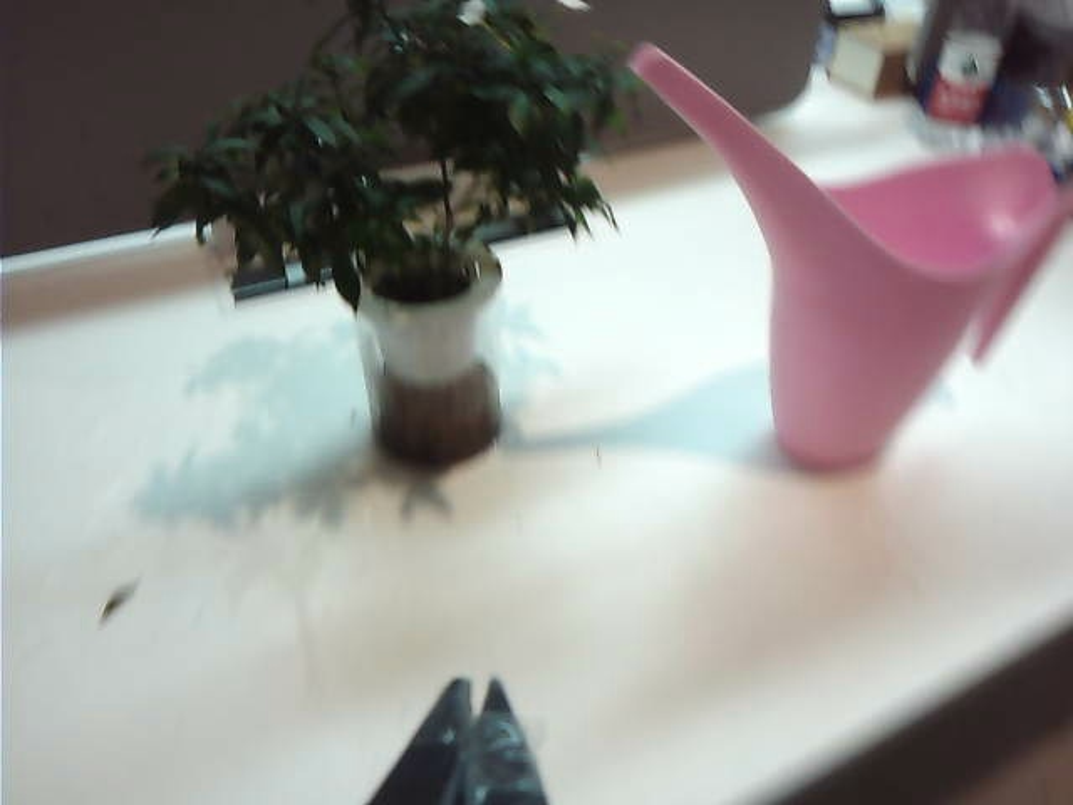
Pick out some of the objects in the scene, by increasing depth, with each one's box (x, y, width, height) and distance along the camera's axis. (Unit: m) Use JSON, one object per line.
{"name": "green potted plant", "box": [151, 0, 481, 463], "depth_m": 0.403}
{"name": "pink watering can", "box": [630, 44, 443, 424], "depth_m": 0.444}
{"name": "plastic bottle", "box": [914, 0, 99, 149], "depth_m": 0.983}
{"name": "cardboard box", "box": [828, 20, 91, 77], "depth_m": 1.155}

